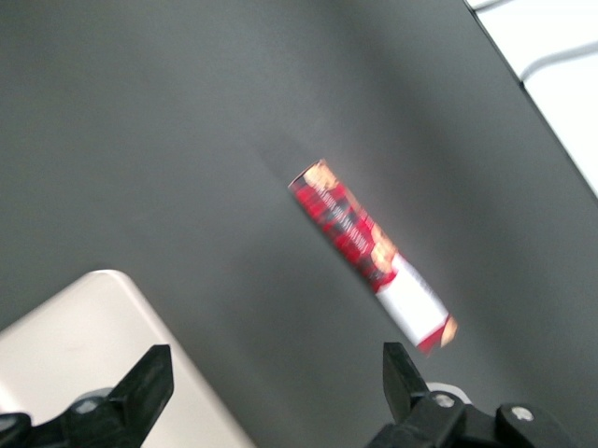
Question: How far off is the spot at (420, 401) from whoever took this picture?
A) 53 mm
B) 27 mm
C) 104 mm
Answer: C)

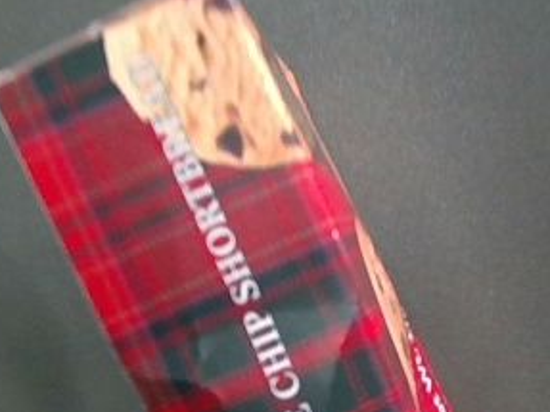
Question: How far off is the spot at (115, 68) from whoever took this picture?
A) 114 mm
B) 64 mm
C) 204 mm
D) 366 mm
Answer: A)

